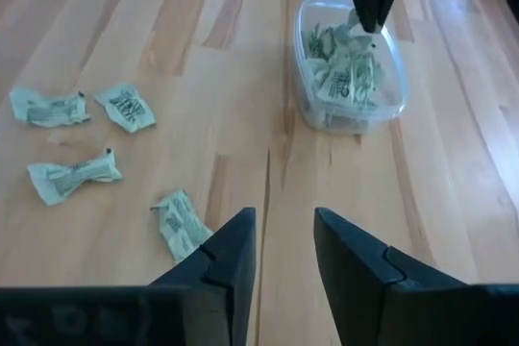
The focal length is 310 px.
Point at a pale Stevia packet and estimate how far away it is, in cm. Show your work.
Location: (128, 111)
Opposite edges: (112, 119), (142, 98)
Apparent size = √((142 - 112)² + (119 - 98)²) = 37 px
Real size ≈ 3.1 cm
Depth = focal length · real size / apparent size = 310 · 3.1 / 37 = 26.0 cm
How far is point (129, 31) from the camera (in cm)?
31.2
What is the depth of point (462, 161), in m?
0.301
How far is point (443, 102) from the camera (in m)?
0.340
